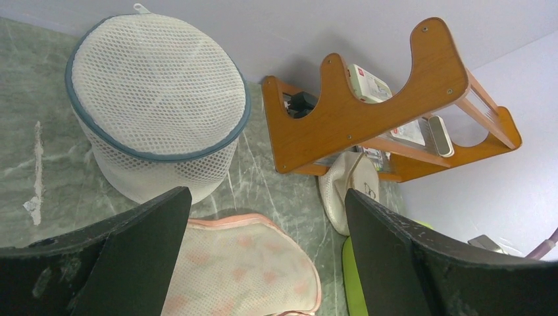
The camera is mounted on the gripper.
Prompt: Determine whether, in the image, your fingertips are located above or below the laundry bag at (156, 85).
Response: below

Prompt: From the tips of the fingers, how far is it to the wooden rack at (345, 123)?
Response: 0.285 meters

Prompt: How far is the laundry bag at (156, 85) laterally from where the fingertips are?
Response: 0.112 meters to the left

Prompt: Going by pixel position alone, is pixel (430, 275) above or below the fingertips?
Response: below

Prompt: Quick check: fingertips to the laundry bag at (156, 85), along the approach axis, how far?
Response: 0.143 meters

